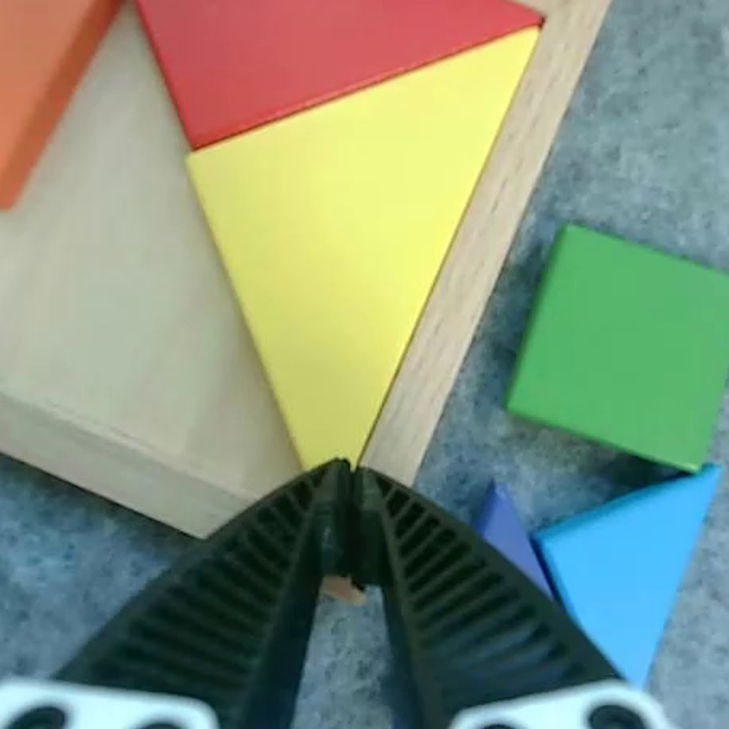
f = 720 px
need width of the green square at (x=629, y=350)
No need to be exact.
4 cm

